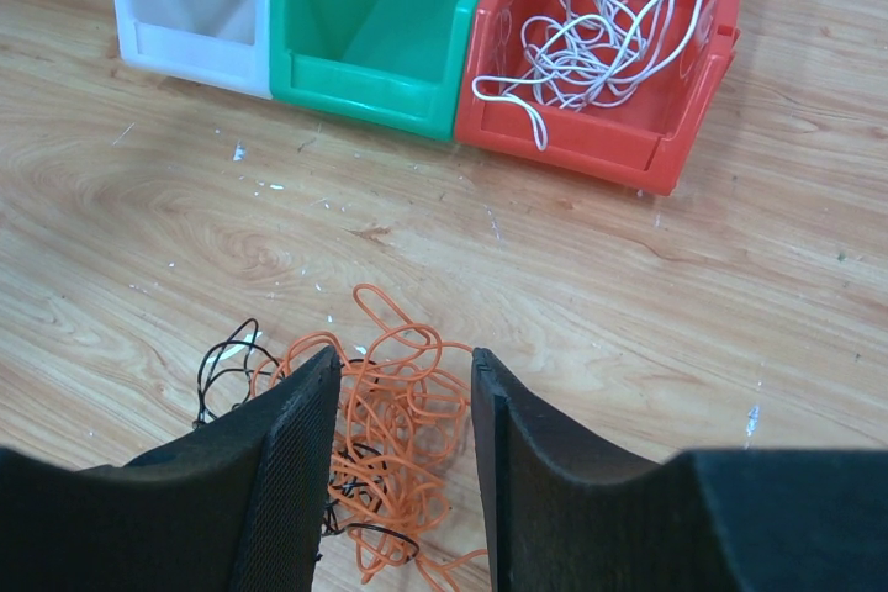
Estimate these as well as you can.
Q1. Taking x to grow rightward, would the offset dx = x_object - x_centre for the red rectangular bin @ [623, 144] be positive or negative?
A1. positive

Q2. Which side of the frame, right or left, holds the red rectangular bin @ [623, 144]?
A2. right

Q3. If a grasp were aimed at the exact centre of this view, on which side of the gripper would the white bin @ [195, 40] be, left or right?
A3. left

